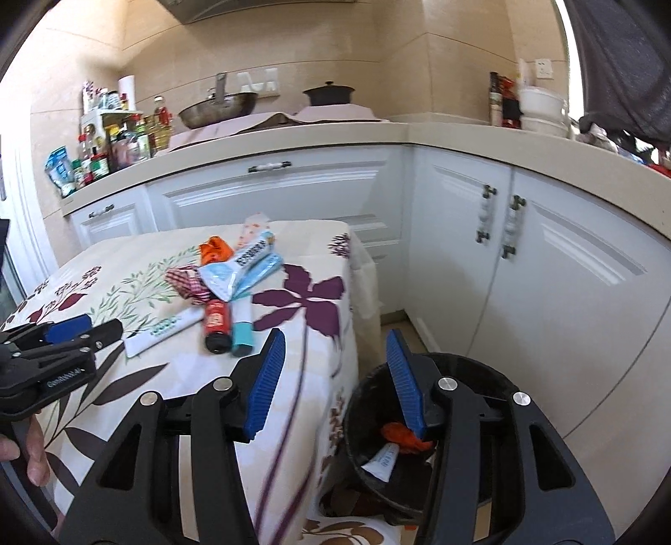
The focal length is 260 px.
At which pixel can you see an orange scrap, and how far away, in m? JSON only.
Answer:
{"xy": [398, 436], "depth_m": 0.371}

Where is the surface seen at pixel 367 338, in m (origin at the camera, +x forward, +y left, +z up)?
(0.564, -0.069, -0.153)

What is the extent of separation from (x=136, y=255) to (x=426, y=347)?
2.844ft

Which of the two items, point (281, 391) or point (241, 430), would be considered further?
point (281, 391)

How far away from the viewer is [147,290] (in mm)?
281

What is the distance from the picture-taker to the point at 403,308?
100.2 cm

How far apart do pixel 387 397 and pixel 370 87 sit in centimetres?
127.2

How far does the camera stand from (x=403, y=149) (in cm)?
68.3

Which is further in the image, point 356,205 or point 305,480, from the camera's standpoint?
point 356,205

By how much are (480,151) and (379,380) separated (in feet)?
1.46

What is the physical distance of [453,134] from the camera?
0.46 m

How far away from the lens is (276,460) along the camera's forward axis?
115 mm

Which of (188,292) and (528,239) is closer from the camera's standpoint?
(188,292)

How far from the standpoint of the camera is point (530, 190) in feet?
1.05

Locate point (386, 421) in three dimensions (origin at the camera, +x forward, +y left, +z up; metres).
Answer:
(0.400, -0.089, -0.269)

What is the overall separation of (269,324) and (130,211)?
718 millimetres

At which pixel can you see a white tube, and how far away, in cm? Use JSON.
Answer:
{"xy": [381, 457], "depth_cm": 31.3}

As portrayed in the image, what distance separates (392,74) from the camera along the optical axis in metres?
0.88

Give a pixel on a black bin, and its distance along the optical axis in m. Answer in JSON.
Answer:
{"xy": [482, 369], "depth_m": 0.346}

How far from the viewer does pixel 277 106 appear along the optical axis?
1.00 meters
